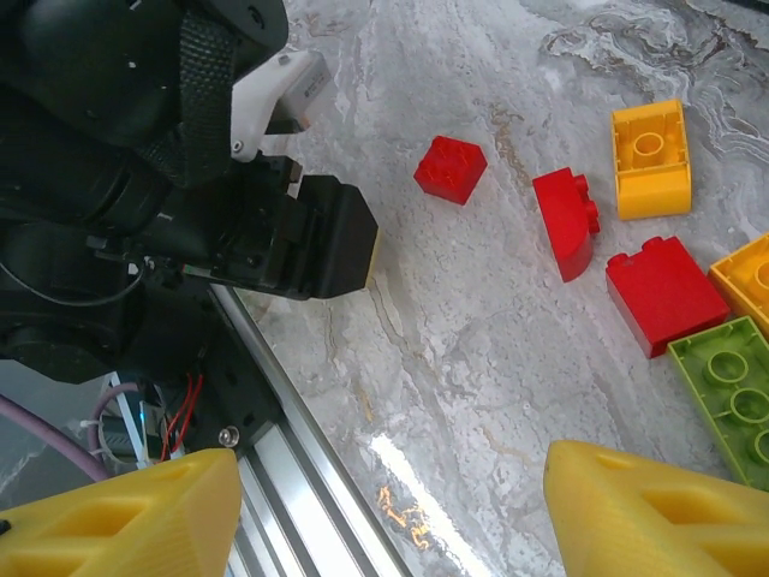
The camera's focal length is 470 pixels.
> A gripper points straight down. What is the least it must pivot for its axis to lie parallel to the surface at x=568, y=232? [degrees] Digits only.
88
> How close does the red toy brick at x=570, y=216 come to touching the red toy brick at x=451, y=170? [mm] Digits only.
46
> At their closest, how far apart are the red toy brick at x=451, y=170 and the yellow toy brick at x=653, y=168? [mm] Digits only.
70
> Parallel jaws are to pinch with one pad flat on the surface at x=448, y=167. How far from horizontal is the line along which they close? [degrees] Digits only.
85
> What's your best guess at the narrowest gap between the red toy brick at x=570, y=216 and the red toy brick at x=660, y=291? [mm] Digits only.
13
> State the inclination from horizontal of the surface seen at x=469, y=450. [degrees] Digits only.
0
